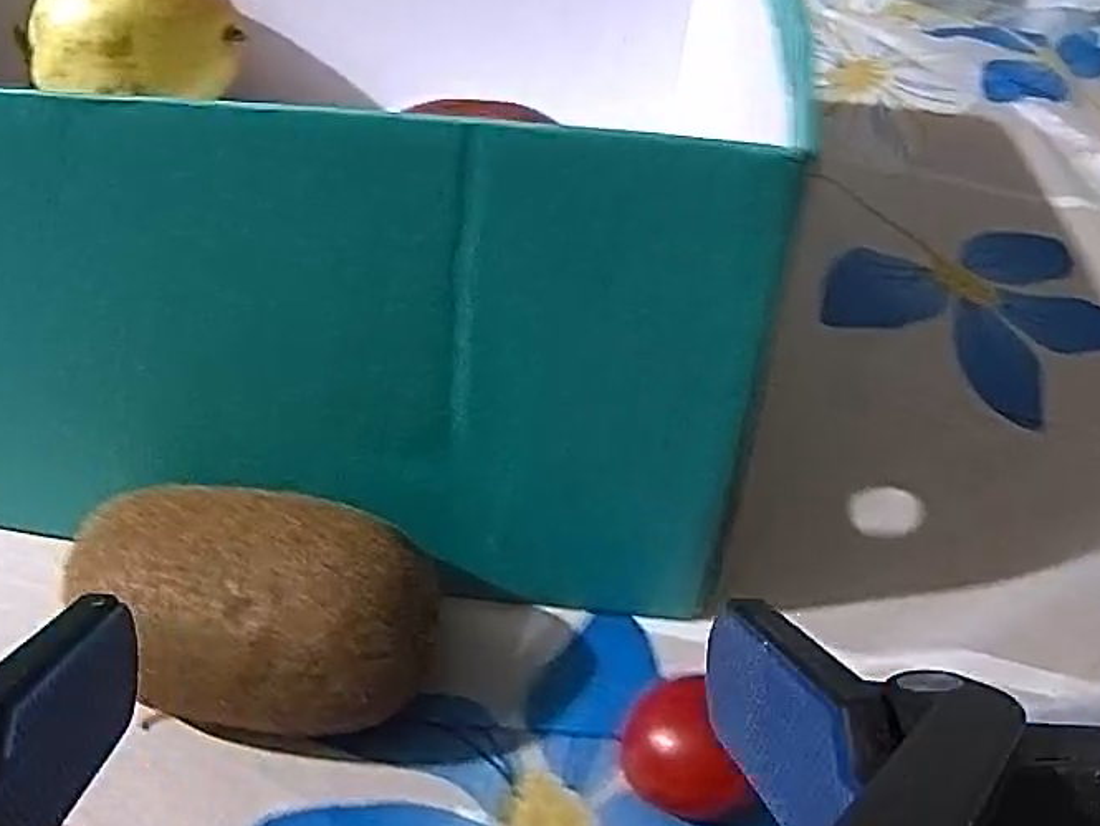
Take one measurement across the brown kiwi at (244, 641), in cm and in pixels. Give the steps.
Actual span ≈ 4.6 cm
Edge pixels: (234, 739), (262, 489)
Span in the image = √((262 - 234)² + (739 - 489)²) = 252 px
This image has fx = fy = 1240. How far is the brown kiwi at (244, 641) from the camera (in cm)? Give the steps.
Depth = focal length · actual span / span in the image = 1240 · 4.6 / 252 = 22.6 cm
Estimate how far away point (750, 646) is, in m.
0.116
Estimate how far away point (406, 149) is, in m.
0.189
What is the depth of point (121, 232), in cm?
20.5
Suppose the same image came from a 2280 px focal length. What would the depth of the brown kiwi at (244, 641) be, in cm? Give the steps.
Depth = focal length · actual span / span in the image = 2280 · 4.6 / 252 = 41.6 cm
